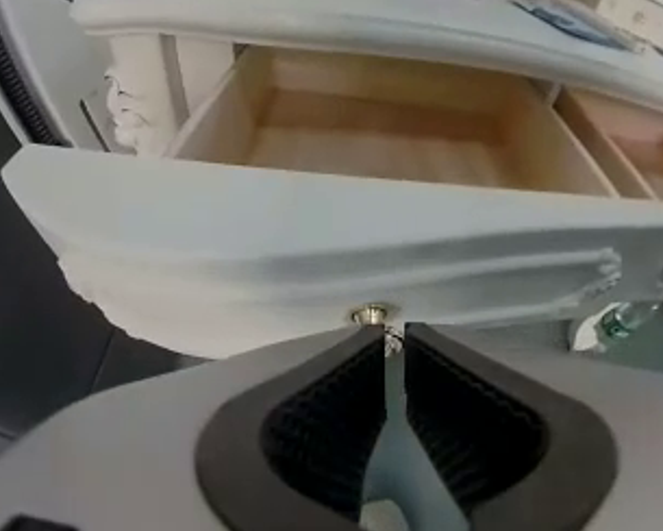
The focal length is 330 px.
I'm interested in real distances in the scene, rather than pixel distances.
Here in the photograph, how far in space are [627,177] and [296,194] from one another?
271 millimetres

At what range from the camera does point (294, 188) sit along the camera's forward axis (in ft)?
0.464

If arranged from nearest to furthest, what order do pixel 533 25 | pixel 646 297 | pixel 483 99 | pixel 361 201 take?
pixel 361 201 → pixel 646 297 → pixel 533 25 → pixel 483 99

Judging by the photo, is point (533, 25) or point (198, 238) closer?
point (198, 238)

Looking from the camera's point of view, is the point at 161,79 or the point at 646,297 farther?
the point at 161,79

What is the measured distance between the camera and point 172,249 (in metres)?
0.138

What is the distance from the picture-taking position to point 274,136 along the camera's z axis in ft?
1.067

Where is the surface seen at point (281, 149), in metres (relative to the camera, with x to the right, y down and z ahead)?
(-0.053, -0.113, 0.315)

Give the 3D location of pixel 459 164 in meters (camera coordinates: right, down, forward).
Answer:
(0.135, -0.104, 0.317)

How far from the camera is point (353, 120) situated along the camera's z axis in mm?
342

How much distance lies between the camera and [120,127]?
325mm

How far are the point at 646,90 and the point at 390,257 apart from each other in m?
0.342

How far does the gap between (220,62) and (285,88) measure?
9.8 centimetres

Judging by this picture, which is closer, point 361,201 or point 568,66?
point 361,201

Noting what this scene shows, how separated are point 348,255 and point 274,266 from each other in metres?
0.029

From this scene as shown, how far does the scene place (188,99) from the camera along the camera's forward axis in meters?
0.323

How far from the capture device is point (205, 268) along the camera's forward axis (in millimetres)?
142

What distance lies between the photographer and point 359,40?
205 mm

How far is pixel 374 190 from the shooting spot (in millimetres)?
142

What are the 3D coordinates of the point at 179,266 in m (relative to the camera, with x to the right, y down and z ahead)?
(-0.064, 0.002, 0.140)

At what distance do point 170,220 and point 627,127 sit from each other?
0.589m

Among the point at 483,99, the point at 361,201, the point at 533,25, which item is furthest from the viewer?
the point at 483,99

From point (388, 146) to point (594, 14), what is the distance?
1.296 feet
